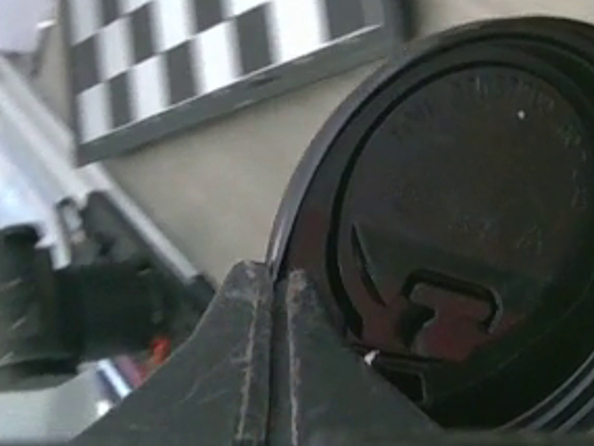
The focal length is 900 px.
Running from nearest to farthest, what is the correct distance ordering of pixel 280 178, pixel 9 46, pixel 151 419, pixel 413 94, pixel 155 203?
1. pixel 151 419
2. pixel 413 94
3. pixel 280 178
4. pixel 155 203
5. pixel 9 46

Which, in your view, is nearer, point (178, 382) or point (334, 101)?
point (178, 382)

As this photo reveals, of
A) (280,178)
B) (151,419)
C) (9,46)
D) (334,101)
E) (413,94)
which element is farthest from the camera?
(9,46)

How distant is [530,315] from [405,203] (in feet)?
0.113

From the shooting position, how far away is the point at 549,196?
0.172 metres

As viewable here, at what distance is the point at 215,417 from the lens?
8.5 centimetres

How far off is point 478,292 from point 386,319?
0.062 feet

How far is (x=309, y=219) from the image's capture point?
6.13 inches

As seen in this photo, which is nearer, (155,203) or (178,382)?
(178,382)

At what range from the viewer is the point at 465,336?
0.170m

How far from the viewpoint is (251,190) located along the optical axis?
531 mm

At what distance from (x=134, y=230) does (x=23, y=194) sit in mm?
182

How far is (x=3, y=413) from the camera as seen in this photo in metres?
0.723

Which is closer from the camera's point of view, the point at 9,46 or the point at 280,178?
the point at 280,178

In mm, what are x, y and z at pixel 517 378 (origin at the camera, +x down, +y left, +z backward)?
(29, -42, -174)

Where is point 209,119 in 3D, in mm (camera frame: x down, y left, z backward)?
(-64, 54, -558)

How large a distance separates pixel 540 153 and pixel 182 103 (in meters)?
0.396

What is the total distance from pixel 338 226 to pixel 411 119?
0.92 inches

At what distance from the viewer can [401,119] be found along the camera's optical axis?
0.526ft

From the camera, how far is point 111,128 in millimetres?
608

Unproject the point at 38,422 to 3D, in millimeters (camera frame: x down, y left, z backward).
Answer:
(152, 198, -698)

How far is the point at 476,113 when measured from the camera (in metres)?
0.167
